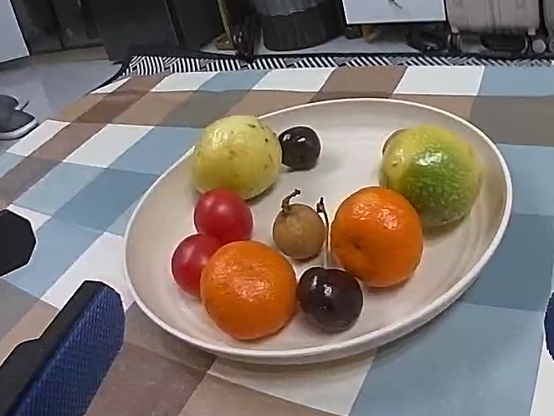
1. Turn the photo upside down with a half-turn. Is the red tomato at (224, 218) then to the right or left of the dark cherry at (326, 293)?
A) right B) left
A
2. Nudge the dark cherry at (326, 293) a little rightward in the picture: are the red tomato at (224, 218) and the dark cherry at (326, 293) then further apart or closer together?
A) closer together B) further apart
B
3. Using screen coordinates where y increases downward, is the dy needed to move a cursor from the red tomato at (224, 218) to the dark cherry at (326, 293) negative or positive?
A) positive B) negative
A
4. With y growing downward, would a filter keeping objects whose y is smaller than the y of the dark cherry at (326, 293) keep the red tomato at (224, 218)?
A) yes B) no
A
